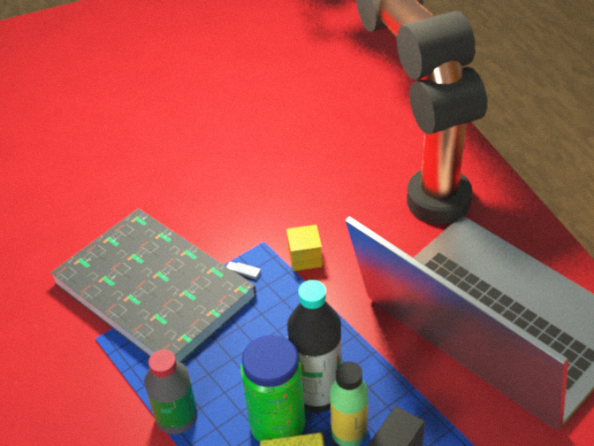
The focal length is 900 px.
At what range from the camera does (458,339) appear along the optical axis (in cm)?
109.4

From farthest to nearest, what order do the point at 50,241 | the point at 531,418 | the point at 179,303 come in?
1. the point at 50,241
2. the point at 179,303
3. the point at 531,418

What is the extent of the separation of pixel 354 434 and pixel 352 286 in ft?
0.840

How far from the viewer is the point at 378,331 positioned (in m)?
1.200

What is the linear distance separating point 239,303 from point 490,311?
1.268 ft

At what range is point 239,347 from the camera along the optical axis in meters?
1.190

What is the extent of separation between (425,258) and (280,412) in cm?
35.6

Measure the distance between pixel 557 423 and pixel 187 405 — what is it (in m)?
0.441

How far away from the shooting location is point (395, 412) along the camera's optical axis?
40.86 inches

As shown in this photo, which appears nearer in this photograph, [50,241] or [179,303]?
[179,303]

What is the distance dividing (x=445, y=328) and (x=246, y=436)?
27.7 centimetres

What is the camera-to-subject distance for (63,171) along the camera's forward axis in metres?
1.452

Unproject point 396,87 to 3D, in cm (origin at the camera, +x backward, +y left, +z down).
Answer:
(-156.6, -17.4, -23.8)

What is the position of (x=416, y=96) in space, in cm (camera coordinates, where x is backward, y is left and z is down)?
(-121.7, -16.3, -17.2)

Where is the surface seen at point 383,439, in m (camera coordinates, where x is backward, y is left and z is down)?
(-1.015, -0.098, 0.245)

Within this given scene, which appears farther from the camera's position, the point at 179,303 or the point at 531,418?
the point at 179,303

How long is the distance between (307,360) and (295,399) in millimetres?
46

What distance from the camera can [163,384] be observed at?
1.041m

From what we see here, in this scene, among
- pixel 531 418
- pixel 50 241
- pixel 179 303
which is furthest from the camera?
pixel 50 241

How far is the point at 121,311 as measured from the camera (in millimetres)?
1212

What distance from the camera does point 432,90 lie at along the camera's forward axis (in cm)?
118.2

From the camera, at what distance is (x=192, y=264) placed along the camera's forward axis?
1.265 meters
